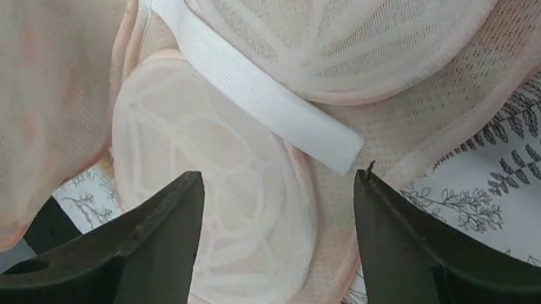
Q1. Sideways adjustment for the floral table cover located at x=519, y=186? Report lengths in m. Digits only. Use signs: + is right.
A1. 0.08

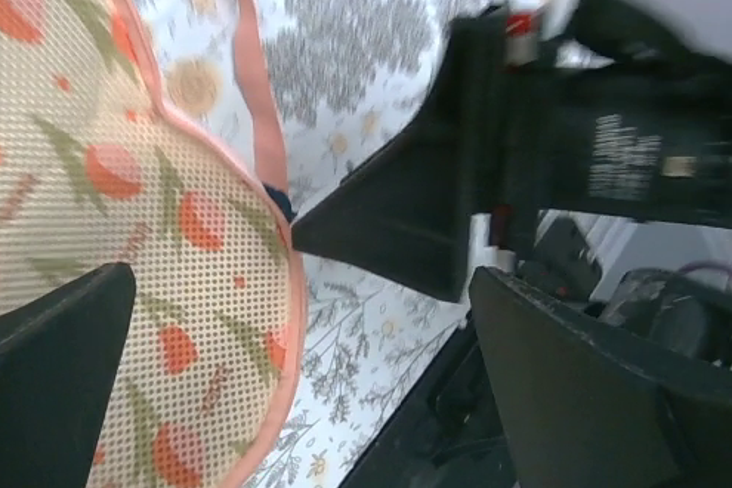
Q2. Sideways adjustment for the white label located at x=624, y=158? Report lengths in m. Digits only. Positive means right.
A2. 0.11

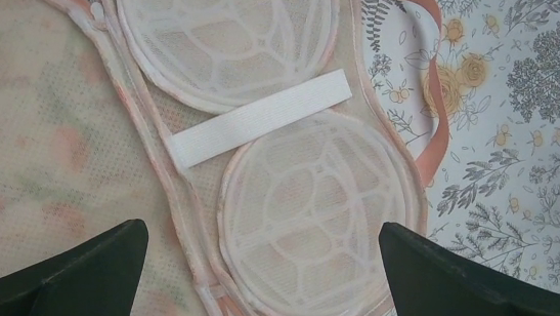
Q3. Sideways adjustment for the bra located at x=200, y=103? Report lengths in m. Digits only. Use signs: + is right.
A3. -0.04

